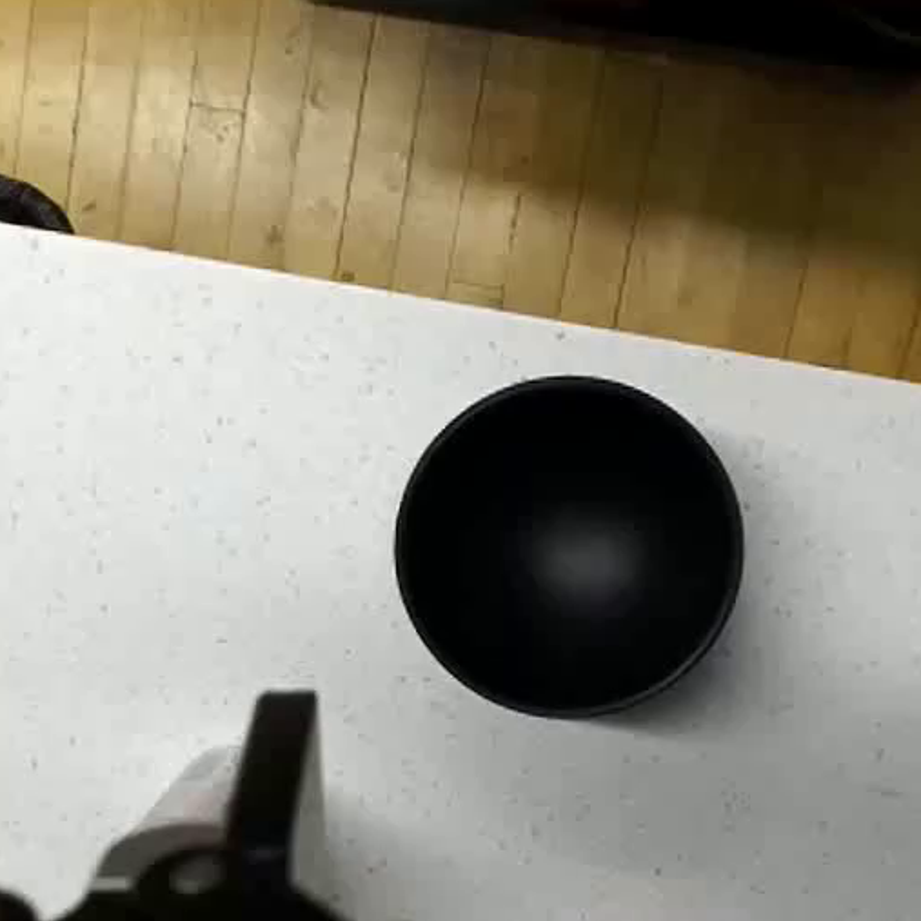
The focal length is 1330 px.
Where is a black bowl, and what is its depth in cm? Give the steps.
Pixel: (565, 545)
Edge pixels: (414, 624), (724, 469)
Span in pixels = sqrt((724 - 414)^2 + (624 - 469)^2) = 347 px
Actual span ≈ 12.4 cm
Distance from the camera = focal length * actual span / span in pixels = 1330 * 12.4 / 347 = 47.5 cm
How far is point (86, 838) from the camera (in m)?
0.574
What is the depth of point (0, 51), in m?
1.376
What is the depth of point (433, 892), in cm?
56.4
